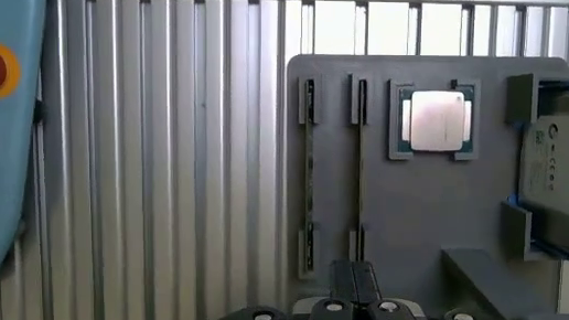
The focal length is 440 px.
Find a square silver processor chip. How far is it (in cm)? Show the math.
Position in the image: (437, 124)
Edges: (437, 91), (437, 150)
Size in pixels = 150 − 91 = 59 px
Actual size ≈ 4.2 cm
Depth = focal length × actual size / size in pixels = 440 × 4.2 / 59 = 31.3 cm
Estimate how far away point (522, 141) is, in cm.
32.1
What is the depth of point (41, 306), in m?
0.335
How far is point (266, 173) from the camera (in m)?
0.330
